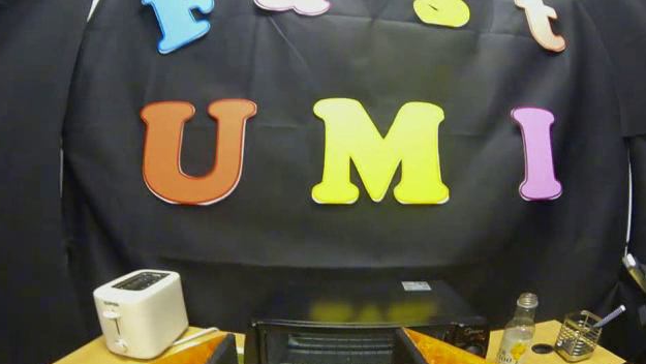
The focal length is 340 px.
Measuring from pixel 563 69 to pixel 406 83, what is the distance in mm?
528

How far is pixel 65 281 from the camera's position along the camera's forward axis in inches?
24.14

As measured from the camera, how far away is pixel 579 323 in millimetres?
451

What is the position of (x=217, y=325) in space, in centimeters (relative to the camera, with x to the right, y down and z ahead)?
(-25.9, 39.7, 71.1)

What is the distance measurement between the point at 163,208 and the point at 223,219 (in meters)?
0.156

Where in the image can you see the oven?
[346, 345]

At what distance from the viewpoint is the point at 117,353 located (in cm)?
44.6

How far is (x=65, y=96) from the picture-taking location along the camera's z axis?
24.43 inches

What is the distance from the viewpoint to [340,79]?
79.2 cm

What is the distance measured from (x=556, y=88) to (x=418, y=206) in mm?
599

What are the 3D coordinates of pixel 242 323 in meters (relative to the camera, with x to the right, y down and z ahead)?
(-0.194, 0.384, 0.711)

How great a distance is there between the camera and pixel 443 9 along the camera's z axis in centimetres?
81.9

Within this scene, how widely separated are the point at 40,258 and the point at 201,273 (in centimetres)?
41.9

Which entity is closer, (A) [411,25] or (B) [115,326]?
(B) [115,326]

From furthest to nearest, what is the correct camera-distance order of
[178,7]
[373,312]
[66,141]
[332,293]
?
[178,7]
[66,141]
[332,293]
[373,312]

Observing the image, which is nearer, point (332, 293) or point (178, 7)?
point (332, 293)

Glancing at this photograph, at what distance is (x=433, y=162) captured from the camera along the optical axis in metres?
0.778

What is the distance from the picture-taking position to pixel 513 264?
745 mm
